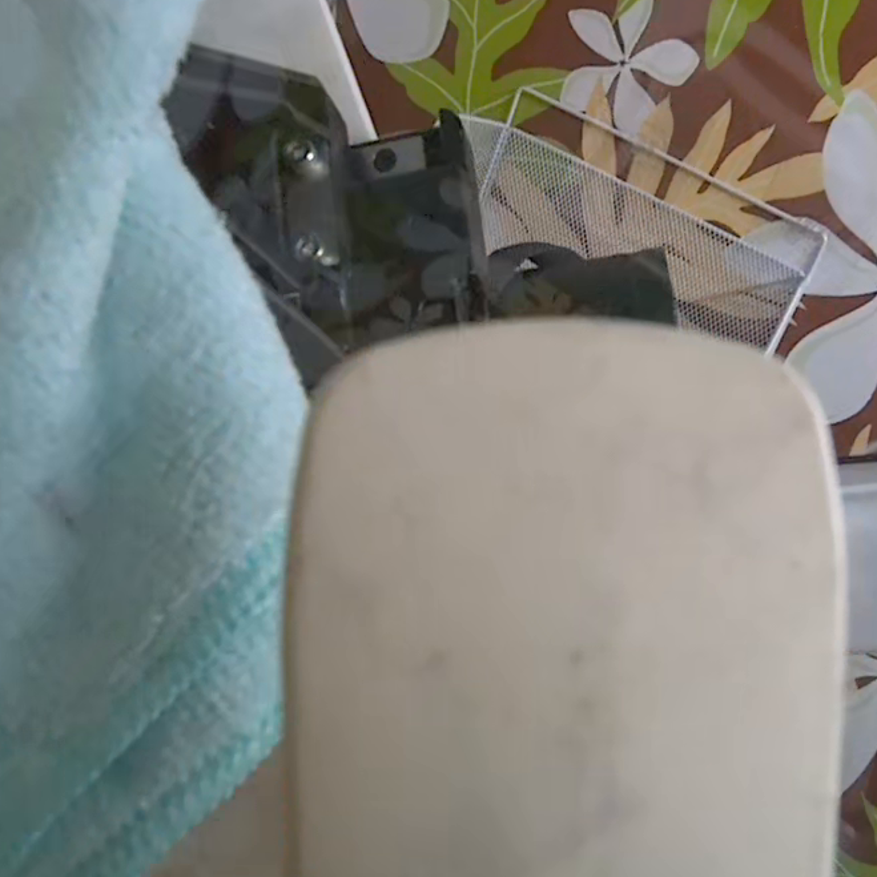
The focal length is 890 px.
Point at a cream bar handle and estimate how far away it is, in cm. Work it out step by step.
Position in the image: (562, 723)
Opposite edges: (286, 765), (836, 765)
Apparent size = 836 - 286 = 550 px
Real size ~ 3.9 cm
Depth = focal length * real size / apparent size = 890 * 3.9 / 550 = 6.3 cm
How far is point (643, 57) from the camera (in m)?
0.668
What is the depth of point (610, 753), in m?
0.061
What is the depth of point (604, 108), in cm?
68.1
